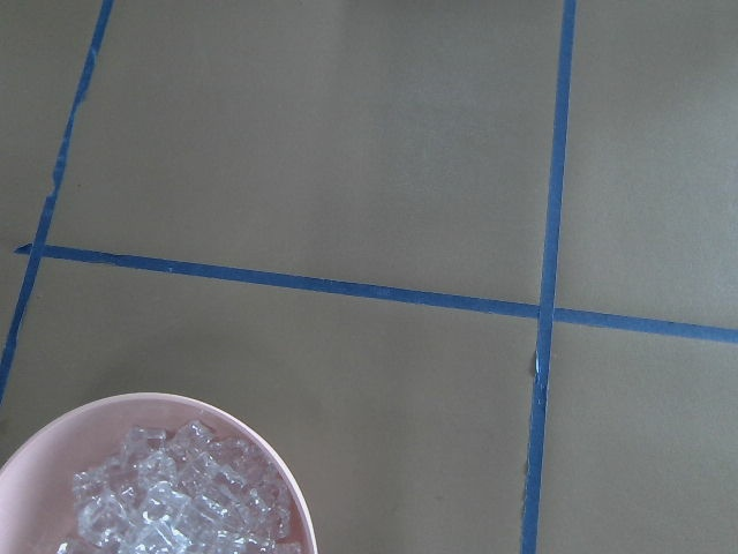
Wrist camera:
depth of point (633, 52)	17.0 in
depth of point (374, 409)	15.2 in
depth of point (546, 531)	14.2 in
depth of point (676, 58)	16.9 in
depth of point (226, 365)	15.7 in
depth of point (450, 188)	16.4 in
